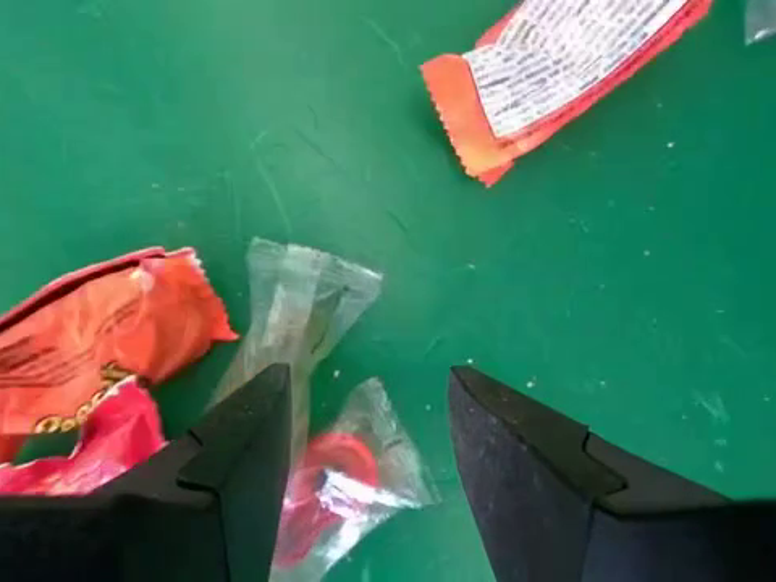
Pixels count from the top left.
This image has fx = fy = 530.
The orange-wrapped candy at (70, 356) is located 8 cm from the end effector's fingertips.
